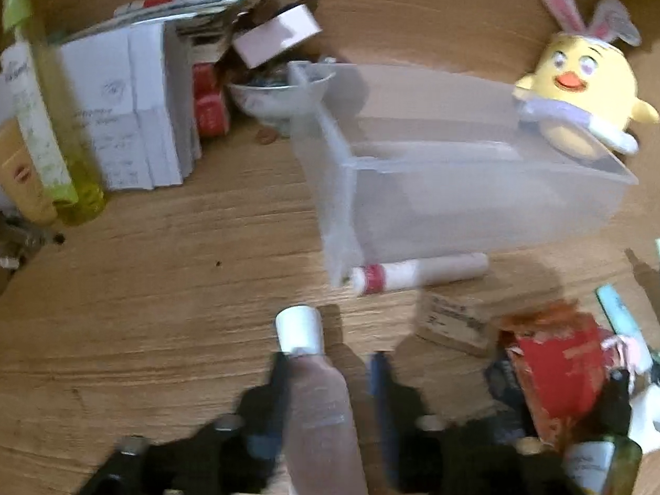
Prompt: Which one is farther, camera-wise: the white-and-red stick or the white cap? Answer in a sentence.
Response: Of the white-and-red stick and the white cap, the one sitting further away is the white-and-red stick.

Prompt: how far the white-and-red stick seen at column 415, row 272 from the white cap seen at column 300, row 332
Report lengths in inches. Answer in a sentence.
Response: Taking depth into account, the white-and-red stick and the white cap are 3 inches apart.

